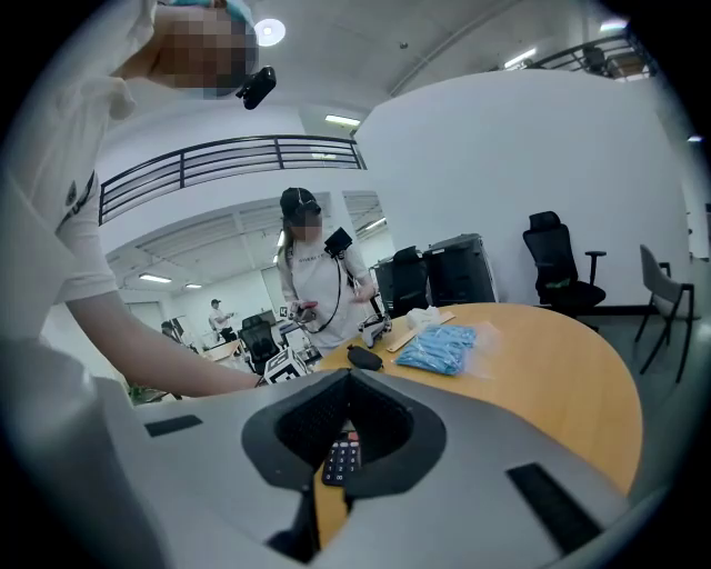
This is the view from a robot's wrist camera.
Q: 4.8 m: is the spot at pixel column 368, row 186 farther than that from the camera? (Y/N)
A: N
Q: 3.7 m: is the spot at pixel column 329, row 155 farther than that from the camera? (Y/N)
A: N
Q: 3.3 m: is the spot at pixel column 460, row 298 farther than that from the camera? (Y/N)
A: N
Q: 0.2 m: is the spot at pixel column 283, row 387 farther than that from the camera? (Y/N)
A: N
Q: 1.2 m: is the spot at pixel column 300, row 156 farther than that from the camera? (Y/N)
A: Y
Q: 4 m: is the spot at pixel column 337, row 162 farther than that from the camera? (Y/N)
A: N
Q: Can you tell how far the spot at pixel column 400, row 192 is from the camera?
A: 2.34 m
Q: What's the spatial distance between the spot at pixel column 460, row 298 and the spot at pixel column 283, row 387?
A: 1.75 m
